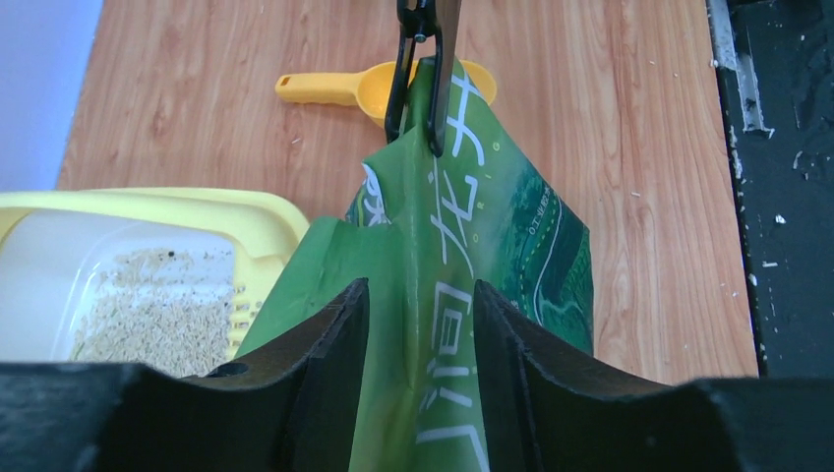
> How much lateral travel brings the tool tip in line with the green pouch in cm? Number only. Positive means left.
-1.5
> Sideways adjustment for the yellow scoop in cm? Number only. Count left as positive.
5.4
> Estimate the distance between the camera and the yellow scoop. I need it in cm. Number only.
35.6
> How far is the green pouch beyond where the jaws currently end, along the gripper axis in cm? Number only.
3.5
> Does the direction the gripper faces take it within 2.9 cm of the black clip? True or false?
False
